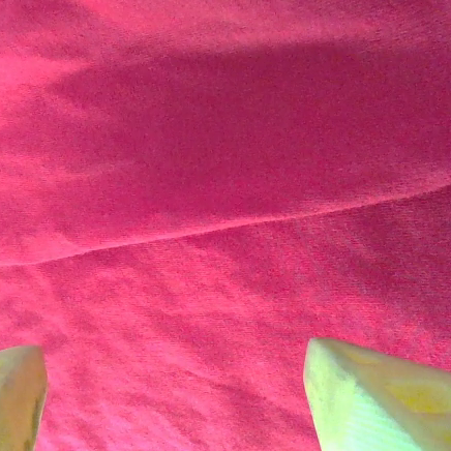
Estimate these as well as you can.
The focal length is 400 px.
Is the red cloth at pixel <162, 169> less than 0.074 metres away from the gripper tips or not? Yes.
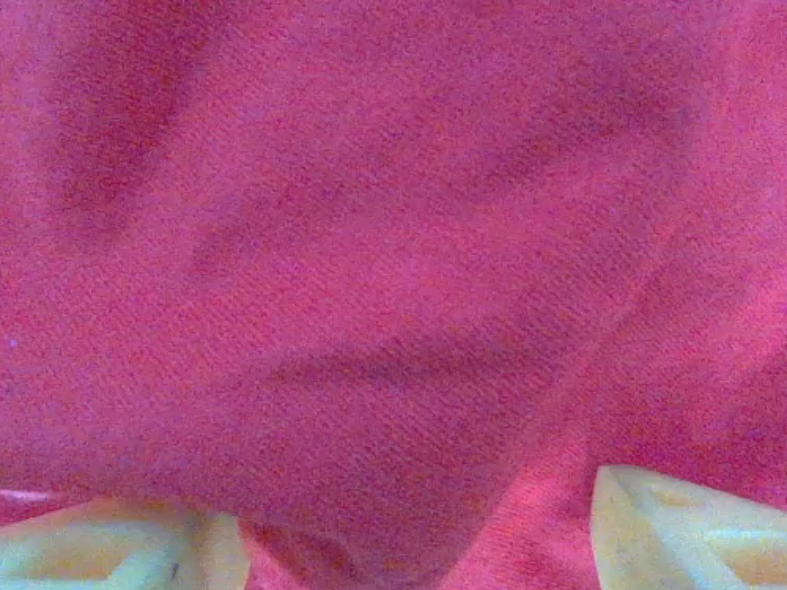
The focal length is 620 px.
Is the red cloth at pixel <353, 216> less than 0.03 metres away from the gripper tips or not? No.
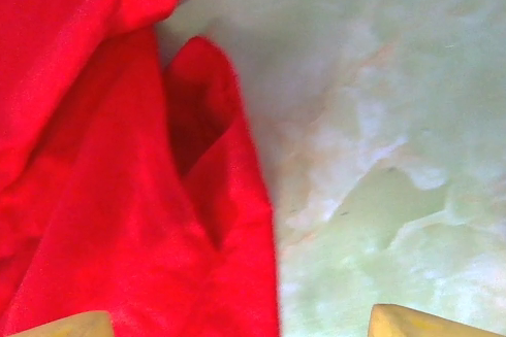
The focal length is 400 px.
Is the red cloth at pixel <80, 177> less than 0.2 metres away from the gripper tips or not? Yes.
